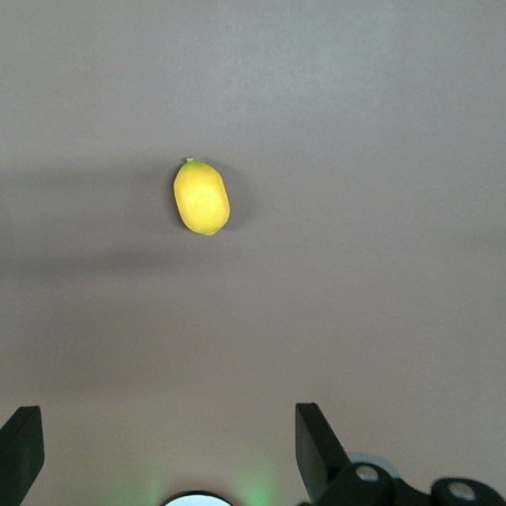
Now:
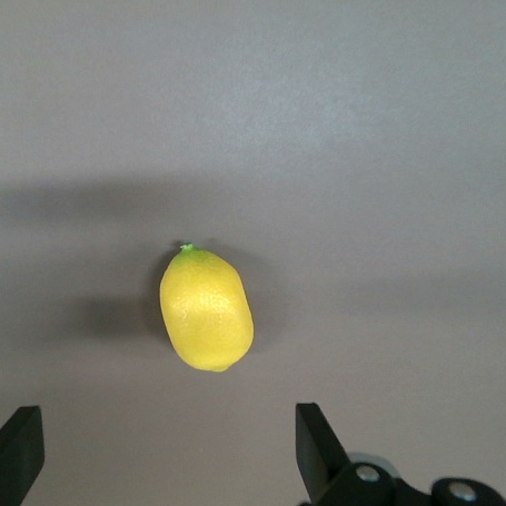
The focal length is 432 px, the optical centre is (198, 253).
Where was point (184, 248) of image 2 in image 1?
[188, 160]
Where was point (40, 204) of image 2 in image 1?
[100, 134]
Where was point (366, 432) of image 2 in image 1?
[304, 284]
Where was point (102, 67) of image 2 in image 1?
[139, 49]
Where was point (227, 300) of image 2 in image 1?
[213, 188]
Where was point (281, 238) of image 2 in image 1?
[248, 156]
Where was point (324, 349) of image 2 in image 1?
[276, 228]
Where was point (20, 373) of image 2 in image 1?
[85, 245]
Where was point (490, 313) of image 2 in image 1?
[380, 205]
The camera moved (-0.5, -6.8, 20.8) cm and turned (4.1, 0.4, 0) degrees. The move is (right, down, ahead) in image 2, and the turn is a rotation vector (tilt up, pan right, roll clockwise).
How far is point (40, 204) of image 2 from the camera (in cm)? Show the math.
Same point in image 1: (100, 134)
Lens distortion: small
With the camera's turn undone = (100, 134) rotated by (-4.1, -0.4, 0) degrees = (99, 167)
Parallax in x = 99 − 40 = 59 px
Pixels from centre = 99 − 198 = -99 px
Depth = (focal length × move right − pixels from centre × move ahead) / parallax = (432 × (-0.5) − (-99) × 20.8) / 59 = (-216 − (-2059.2)) / 59 = 1843.2 / 59 = 31.2 cm
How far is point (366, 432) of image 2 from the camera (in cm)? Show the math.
Same point in image 1: (304, 284)
Lens distortion: small
With the camera's turn undone = (304, 284) rotated by (-4.1, -0.4, 0) degrees = (302, 315)
Parallax in y = 315 − 432 = -117 px
Pixels from centre = 315 − 253 = 62 px
Depth = (focal length × move down − pixels from centre × move ahead) / parallax = (432 × (-6.8) − 62 × 20.8) / (-117) = (-2937.6 − 1289.6) / (-117) = -4227.2 / (-117) = 36.1 cm
